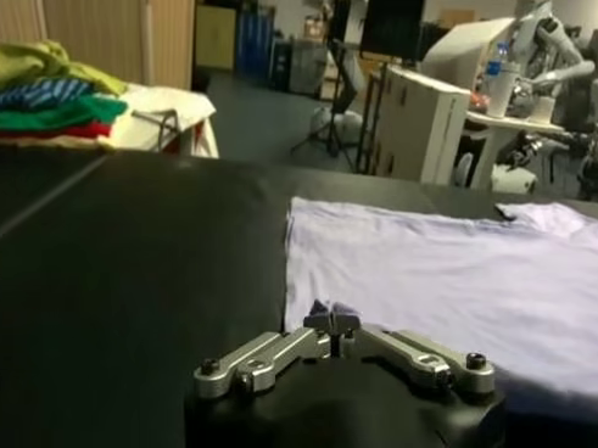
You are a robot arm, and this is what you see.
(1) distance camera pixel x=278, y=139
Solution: That's 3813 millimetres.
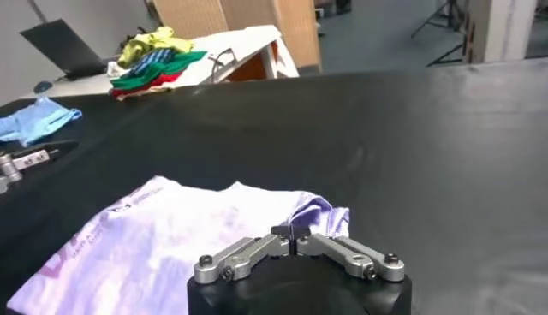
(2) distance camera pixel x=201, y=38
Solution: That's 1283 millimetres.
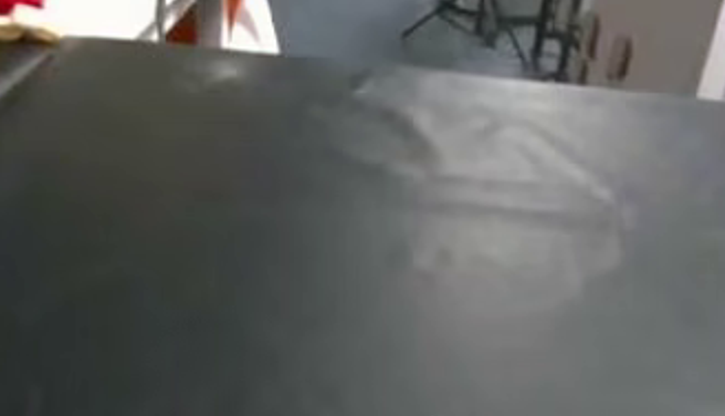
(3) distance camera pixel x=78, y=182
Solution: That's 367 millimetres.
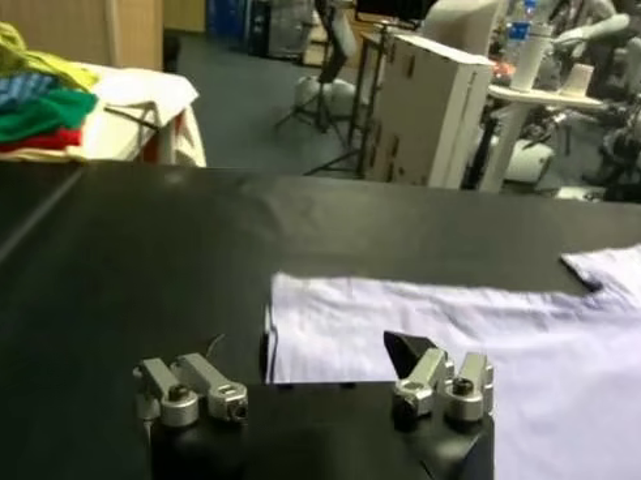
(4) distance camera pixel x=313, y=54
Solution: That's 5515 millimetres.
